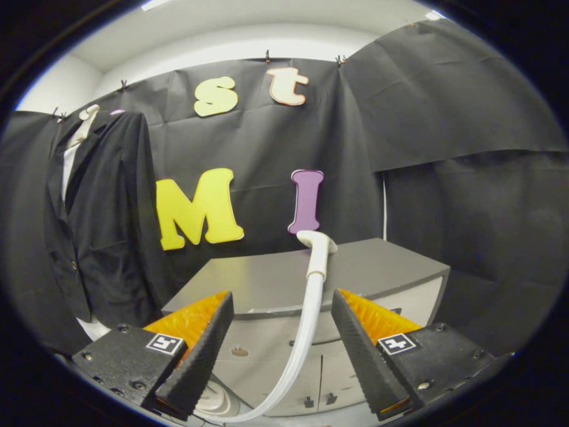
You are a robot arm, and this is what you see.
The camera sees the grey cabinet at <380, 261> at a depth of 40.0 centimeters.
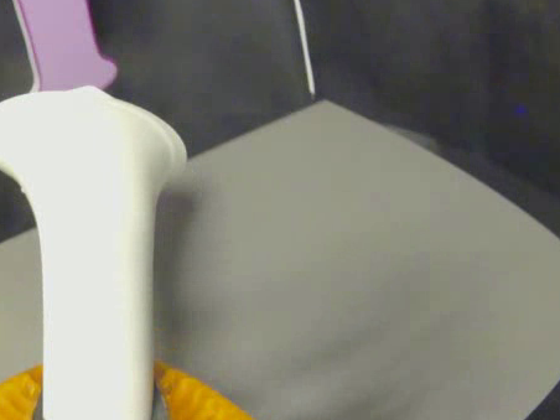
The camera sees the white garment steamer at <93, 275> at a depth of 11.1 centimeters.
